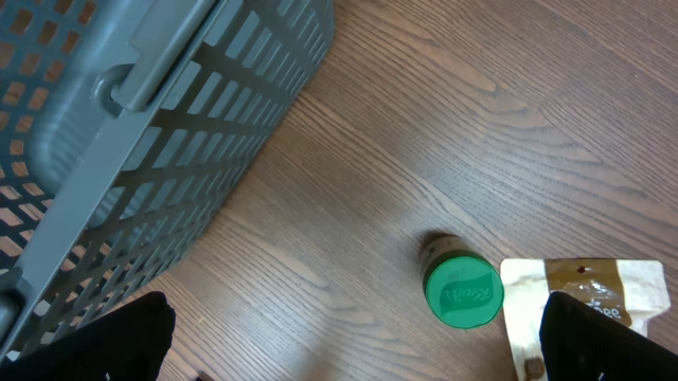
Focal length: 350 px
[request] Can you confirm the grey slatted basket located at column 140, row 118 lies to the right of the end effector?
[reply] no
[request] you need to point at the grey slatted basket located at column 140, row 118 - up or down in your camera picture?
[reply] up
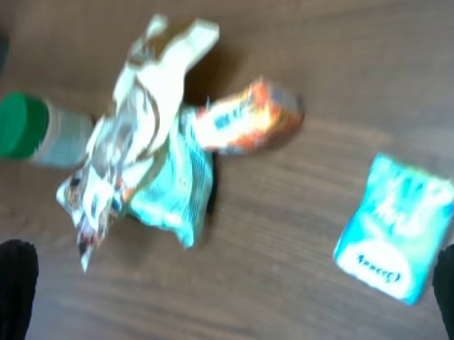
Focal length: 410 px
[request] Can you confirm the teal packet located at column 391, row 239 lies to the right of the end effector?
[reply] yes
